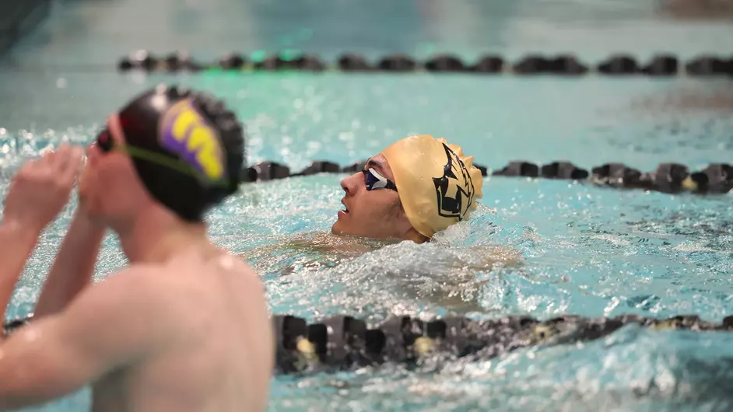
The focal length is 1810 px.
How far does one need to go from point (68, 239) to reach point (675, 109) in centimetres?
1282

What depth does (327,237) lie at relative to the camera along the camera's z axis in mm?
8625

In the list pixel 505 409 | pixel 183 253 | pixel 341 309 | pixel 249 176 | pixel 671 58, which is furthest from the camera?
pixel 671 58

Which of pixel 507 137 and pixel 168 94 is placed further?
pixel 507 137

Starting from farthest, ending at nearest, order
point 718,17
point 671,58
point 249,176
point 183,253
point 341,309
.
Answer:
point 718,17
point 671,58
point 249,176
point 341,309
point 183,253

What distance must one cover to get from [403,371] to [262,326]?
2564 mm

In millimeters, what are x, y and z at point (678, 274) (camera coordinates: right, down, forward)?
(1476, 322, 8562)

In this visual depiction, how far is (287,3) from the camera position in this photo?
29.5 meters

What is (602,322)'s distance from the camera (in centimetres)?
689

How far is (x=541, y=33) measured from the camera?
2437cm

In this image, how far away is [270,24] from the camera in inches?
1011

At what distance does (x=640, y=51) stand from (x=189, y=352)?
19.1 m

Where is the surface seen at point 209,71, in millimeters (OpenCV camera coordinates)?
(-1677, -1444, 19391)

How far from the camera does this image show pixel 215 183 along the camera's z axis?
3531mm

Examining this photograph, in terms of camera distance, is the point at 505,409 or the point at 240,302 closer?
the point at 240,302

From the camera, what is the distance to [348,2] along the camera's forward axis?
2948 centimetres

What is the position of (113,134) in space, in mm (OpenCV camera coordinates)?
(-501, -142, 3588)

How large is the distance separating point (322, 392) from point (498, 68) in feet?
45.6

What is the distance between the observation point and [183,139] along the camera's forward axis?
3.47 m

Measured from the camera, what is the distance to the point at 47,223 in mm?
4008

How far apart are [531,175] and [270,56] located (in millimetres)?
7878

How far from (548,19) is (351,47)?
516 centimetres

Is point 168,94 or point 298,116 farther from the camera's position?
point 298,116
